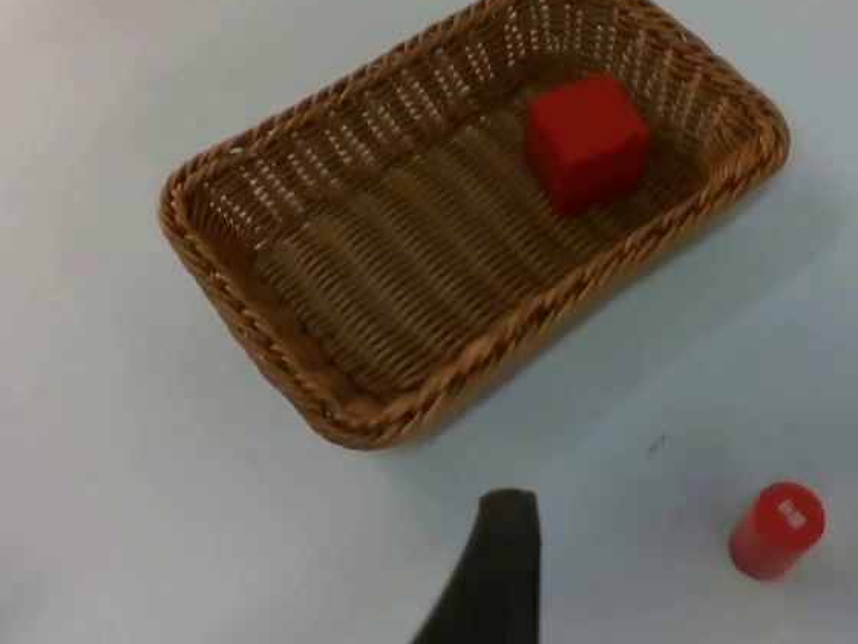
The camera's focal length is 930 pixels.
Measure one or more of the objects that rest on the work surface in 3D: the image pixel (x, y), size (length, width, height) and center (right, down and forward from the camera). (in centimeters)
1. red cylinder: [786, 520]; [3.0, 2.8, 6.3]; [15.3, 9.8, 41.3] cm

